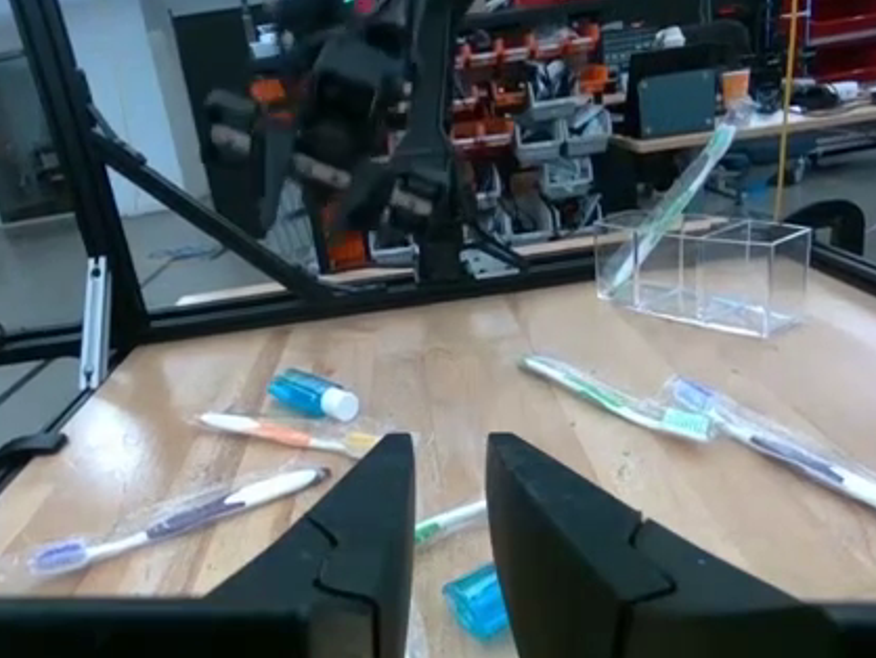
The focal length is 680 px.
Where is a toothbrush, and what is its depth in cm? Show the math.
Position in the image: (70, 556)
Edge pixels: (30, 567), (327, 474)
Size in pixels = √((327 − 30)² + (567 − 474)²) = 311 px
Physical size ≈ 18.3 cm
Depth = focal length × physical size / size in pixels = 680 × 18.3 / 311 = 40.0 cm
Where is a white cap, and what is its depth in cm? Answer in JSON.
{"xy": [340, 403], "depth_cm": 51.7}
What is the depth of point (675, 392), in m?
0.479
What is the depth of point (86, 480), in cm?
48.9
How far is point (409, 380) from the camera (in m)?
0.571
